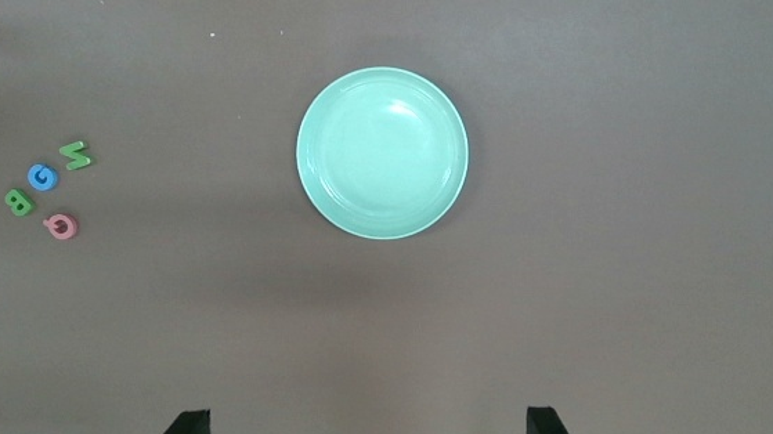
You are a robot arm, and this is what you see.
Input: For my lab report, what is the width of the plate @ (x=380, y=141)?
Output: Width-wise, the plate @ (x=380, y=141) comes in at 7.8 inches.
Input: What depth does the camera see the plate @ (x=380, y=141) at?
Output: The plate @ (x=380, y=141) appears at a camera distance of 25.0 inches.
